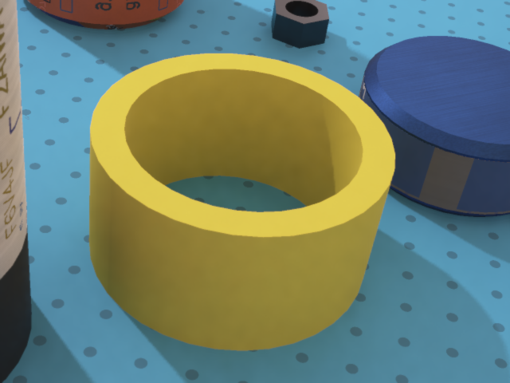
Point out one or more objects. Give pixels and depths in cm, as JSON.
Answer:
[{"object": "nut", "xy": [300, 22], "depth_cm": 41.2}]

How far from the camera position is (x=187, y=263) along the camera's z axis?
25.1cm

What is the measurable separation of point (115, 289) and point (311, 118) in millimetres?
92

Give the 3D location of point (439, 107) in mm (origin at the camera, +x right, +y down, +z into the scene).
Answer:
(69, -32, 330)

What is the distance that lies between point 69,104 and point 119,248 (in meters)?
0.115

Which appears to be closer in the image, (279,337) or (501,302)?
(279,337)

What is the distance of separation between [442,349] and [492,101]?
0.347 feet

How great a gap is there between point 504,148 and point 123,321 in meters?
0.148

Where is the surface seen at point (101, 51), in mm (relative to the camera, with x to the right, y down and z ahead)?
(-69, -63, 396)

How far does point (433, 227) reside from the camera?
33.0 centimetres

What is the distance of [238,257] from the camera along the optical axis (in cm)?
24.7

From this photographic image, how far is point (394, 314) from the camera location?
0.959 feet

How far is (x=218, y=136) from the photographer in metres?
0.325

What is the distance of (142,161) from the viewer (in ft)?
1.014

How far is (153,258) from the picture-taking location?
25.6 cm

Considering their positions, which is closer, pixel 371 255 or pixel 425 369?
pixel 425 369

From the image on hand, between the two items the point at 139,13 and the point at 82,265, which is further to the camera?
the point at 139,13

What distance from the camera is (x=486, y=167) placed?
317 millimetres
